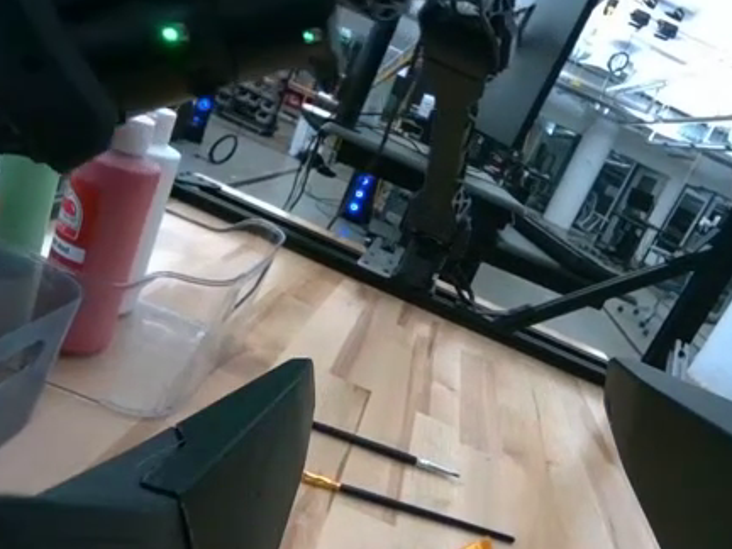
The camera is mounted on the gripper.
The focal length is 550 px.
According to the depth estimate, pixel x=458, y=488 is 405 millimeters from the camera.
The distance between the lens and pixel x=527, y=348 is 746 millimeters.
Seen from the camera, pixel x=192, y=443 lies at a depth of 71 millimeters.
